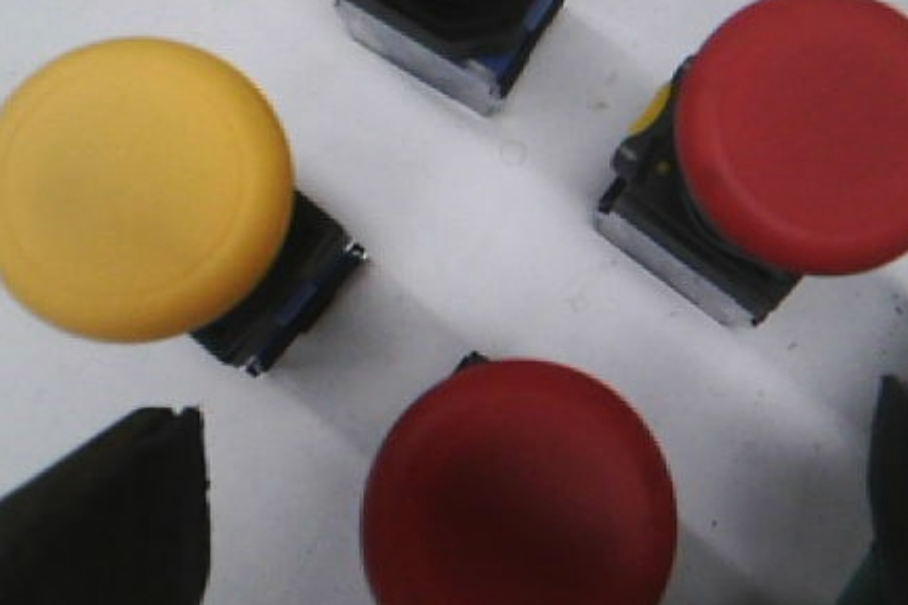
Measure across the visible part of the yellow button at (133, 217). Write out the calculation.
Physical span ≈ 3.7 cm
Edges: (133, 40), (133, 339)
Span in the image = 339 − 40 = 299 px
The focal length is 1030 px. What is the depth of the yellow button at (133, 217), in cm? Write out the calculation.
Distance from the camera = focal length × physical span ÷ span in the image = 1030 × 3.7 ÷ 299 = 12.7 cm
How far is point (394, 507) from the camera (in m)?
0.123
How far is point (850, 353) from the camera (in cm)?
20.6
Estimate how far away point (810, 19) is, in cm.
13.6
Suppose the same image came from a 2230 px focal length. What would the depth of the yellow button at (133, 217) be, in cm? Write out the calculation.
Distance from the camera = focal length × physical span ÷ span in the image = 2230 × 3.7 ÷ 299 = 27.6 cm
